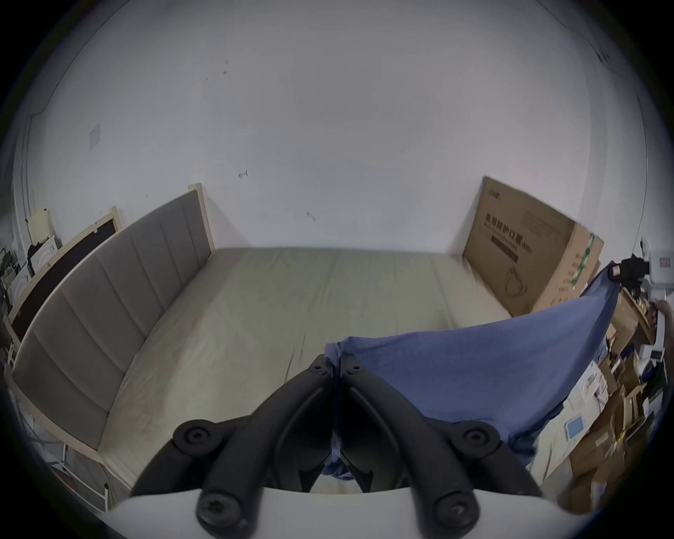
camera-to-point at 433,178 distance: 85.7 centimeters
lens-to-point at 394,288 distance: 79.0 centimeters
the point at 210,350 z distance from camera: 49.7 centimeters
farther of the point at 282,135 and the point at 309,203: The point at 309,203
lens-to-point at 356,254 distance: 100.9 centimeters
